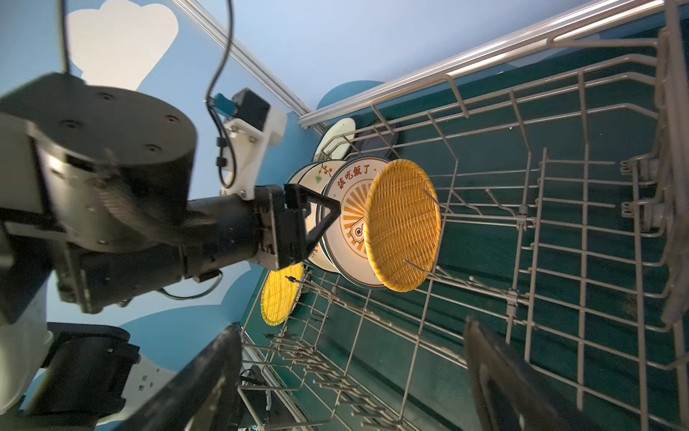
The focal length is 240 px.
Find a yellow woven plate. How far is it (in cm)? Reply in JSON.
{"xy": [400, 213], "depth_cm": 35.6}
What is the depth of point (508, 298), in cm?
30.4
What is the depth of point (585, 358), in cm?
25.5
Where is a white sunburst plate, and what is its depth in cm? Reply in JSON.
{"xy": [348, 187], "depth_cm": 38.8}
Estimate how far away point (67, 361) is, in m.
0.259
